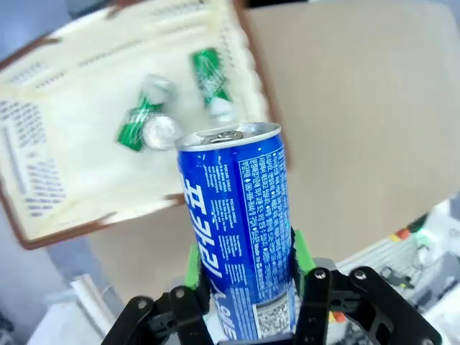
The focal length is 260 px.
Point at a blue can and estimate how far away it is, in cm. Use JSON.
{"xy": [237, 238], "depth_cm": 10.9}
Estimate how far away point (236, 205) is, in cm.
10.5
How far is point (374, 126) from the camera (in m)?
0.525
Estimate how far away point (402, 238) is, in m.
0.658
